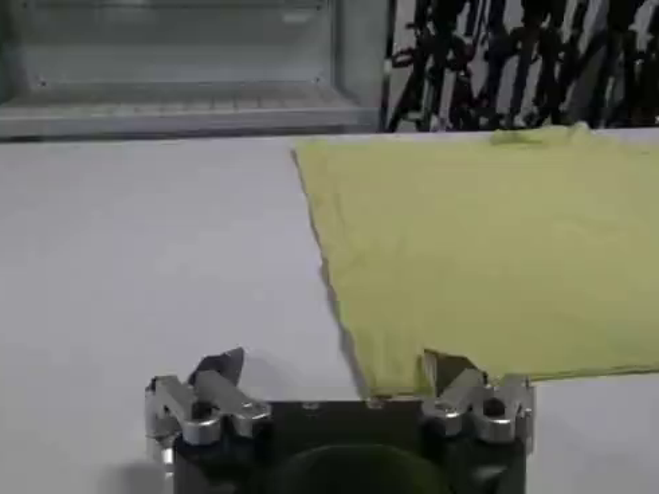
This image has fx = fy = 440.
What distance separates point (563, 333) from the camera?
About 10.0 inches.

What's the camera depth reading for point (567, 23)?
About 56.7 inches.

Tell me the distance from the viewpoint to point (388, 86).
About 37.0 inches.

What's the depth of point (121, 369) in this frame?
About 8.5 inches.

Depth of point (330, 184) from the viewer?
About 17.6 inches.

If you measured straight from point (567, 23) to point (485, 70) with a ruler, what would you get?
About 17.1 inches.

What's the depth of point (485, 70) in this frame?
About 49.1 inches.

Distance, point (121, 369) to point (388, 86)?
About 33.7 inches.

